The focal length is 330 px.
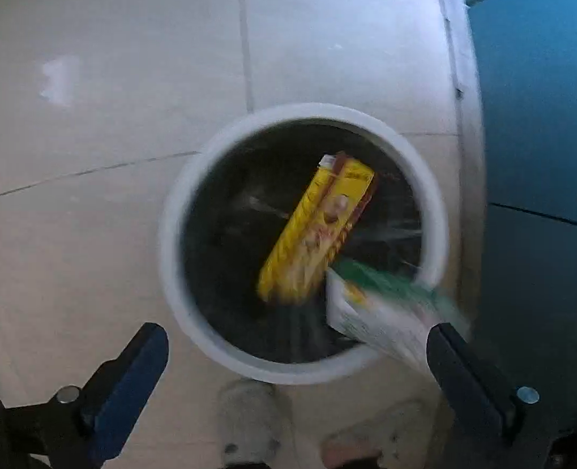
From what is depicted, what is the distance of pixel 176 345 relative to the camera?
49.1 cm

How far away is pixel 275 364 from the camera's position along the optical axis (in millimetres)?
264

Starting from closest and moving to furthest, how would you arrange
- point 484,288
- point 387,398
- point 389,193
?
point 389,193
point 484,288
point 387,398

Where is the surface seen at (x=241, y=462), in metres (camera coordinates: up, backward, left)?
(-0.395, -0.453, 0.082)

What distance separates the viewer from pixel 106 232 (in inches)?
16.97

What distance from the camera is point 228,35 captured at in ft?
1.338

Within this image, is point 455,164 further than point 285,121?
Yes

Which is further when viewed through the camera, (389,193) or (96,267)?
(96,267)

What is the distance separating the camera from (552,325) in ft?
1.057

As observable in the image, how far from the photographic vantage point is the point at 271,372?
255 millimetres

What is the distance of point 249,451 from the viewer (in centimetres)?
46.2

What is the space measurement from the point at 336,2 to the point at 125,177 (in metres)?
0.434

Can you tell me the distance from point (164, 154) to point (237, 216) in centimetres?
14.9

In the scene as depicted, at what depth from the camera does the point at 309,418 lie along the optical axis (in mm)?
581

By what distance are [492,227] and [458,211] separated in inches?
4.09

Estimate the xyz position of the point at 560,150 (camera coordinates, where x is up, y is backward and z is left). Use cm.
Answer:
(10.5, -29.0, -34.6)

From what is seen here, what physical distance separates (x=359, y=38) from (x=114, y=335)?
2.085ft

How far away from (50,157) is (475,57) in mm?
691

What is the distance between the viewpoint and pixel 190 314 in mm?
239

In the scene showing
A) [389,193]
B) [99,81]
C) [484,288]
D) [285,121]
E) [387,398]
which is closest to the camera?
[285,121]

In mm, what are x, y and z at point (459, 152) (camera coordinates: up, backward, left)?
(148, -512, -309)

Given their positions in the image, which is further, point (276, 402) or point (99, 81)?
point (276, 402)

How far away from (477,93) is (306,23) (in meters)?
0.297
